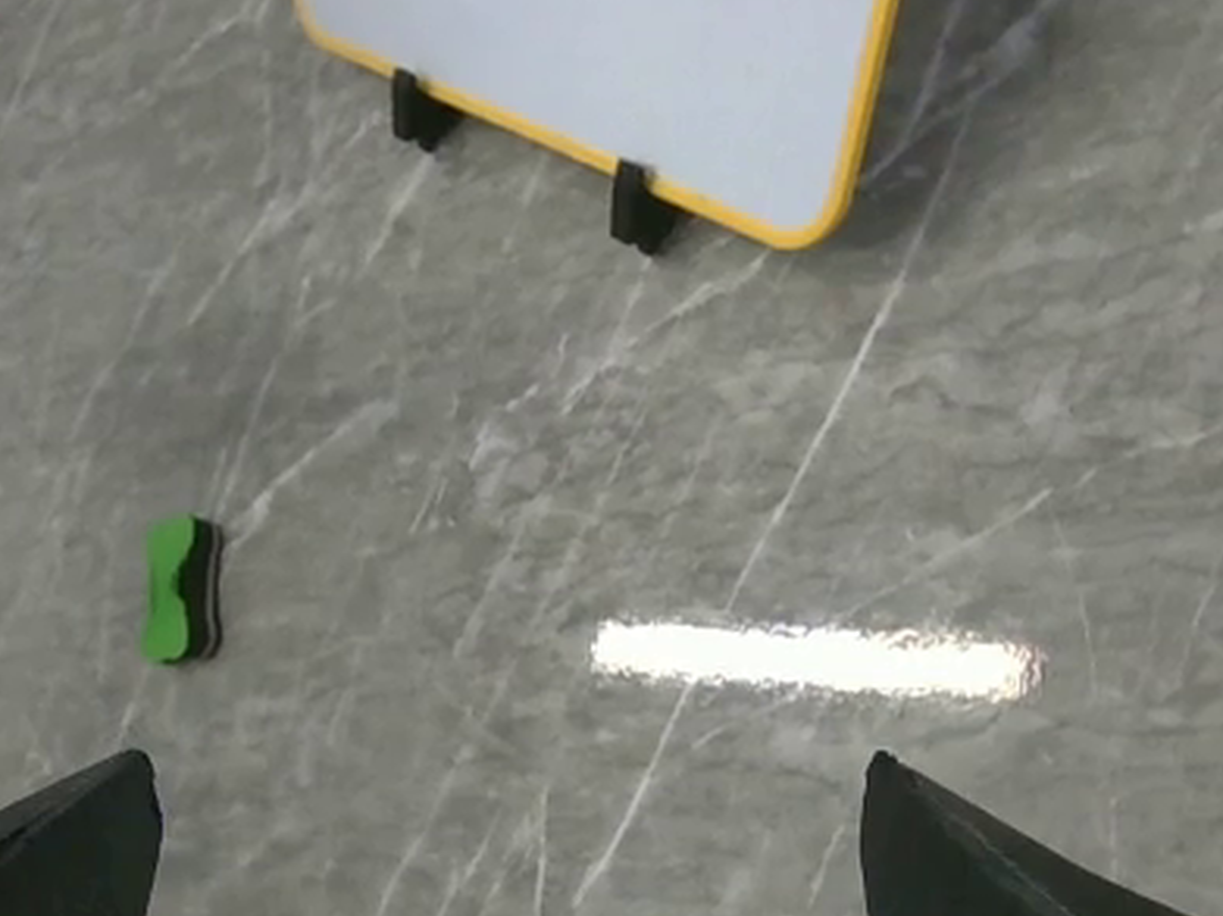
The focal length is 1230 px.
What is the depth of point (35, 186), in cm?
77.5
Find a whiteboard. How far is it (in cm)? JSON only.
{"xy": [602, 32], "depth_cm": 46.8}
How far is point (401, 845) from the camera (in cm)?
52.1
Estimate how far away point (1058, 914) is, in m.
0.094
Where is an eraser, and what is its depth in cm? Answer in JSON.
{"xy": [176, 592], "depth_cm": 59.8}
